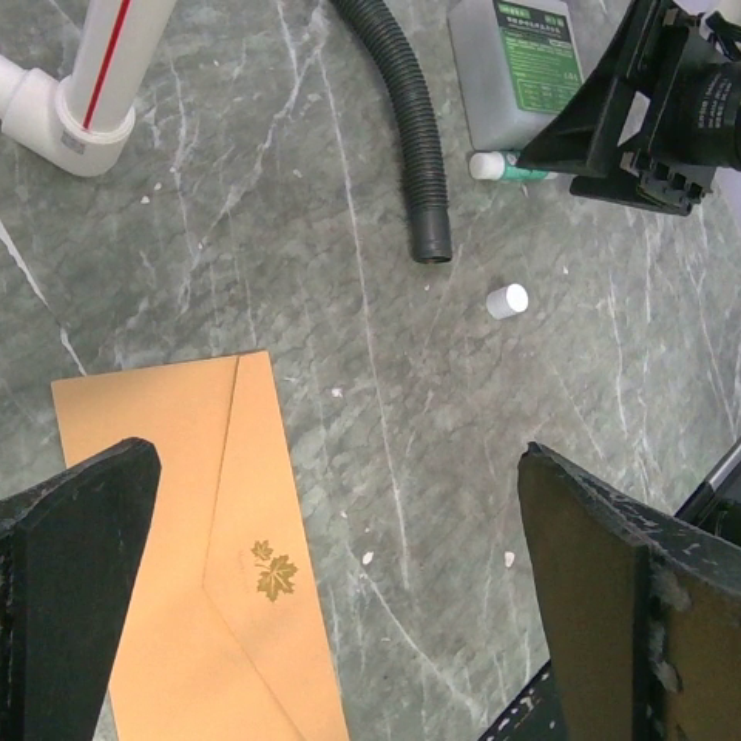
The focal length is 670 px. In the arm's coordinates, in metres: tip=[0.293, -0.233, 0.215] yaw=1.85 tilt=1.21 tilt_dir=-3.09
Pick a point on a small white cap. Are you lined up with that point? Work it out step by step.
Small white cap: at (507, 301)
Going straight down, the gripper lands at: (130, 500)
Offset right in the picture ≈ 0.222 m
Offset up in the picture ≈ 0.138 m
Picture right, in the arm's axes = (cos(yaw), sin(yaw)) = (cos(1.85), sin(1.85)) = (-0.276, 0.961)
Picture up, in the arm's axes = (-sin(yaw), cos(yaw)) = (-0.961, -0.276)
Move = offset right × picture right + offset up × picture up = 0.222 × (-0.276, 0.961) + 0.138 × (-0.961, -0.276) = (-0.194, 0.175) m
Goal = tip + move = (0.293, -0.233) + (-0.194, 0.175) = (0.099, -0.058) m
Length of the move = √((-0.194)² + 0.175²) = 0.261 m
Lined up (within 0.02 m)? 0.261 ≥ 0.02, so no
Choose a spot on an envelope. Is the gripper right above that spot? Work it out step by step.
Envelope: at (221, 678)
Going straight down, the gripper lands at: (130, 500)
Offset right in the picture ≈ 0.051 m
Offset up in the picture ≈ -0.083 m
Picture right, in the arm's axes = (cos(yaw), sin(yaw)) = (cos(1.85), sin(1.85)) = (-0.276, 0.961)
Picture up, in the arm's axes = (-sin(yaw), cos(yaw)) = (-0.961, -0.276)
Move = offset right × picture right + offset up × picture up = 0.051 × (-0.276, 0.961) + (-0.083) × (-0.961, -0.276) = (0.066, 0.072) m
Goal = tip + move = (0.293, -0.233) + (0.066, 0.072) = (0.359, -0.161) m
Length of the move = √(0.066² + 0.072²) = 0.098 m
Lined up (within 0.02 m)? 0.098 ≥ 0.02, so no
